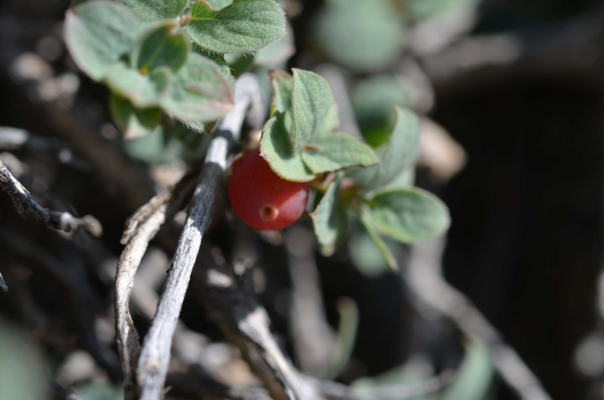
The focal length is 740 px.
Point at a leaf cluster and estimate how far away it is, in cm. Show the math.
Location: (349, 168)
Opposite edges: (271, 83), (427, 239)
Span in pixels = sqrt((427 - 271)^2 + (239 - 83)^2) = 221 px
True span ≈ 2.0 cm
Depth = focal length * true span / span in pixels = 740 * 2.0 / 221 = 6.7 cm
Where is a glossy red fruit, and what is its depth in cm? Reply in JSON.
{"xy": [264, 194], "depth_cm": 6.1}
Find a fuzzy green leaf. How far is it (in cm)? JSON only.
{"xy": [393, 152], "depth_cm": 6.7}
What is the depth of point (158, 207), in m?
0.064
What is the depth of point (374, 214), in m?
0.070
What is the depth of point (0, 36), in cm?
9.1
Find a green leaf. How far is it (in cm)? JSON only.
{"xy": [308, 106], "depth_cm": 5.9}
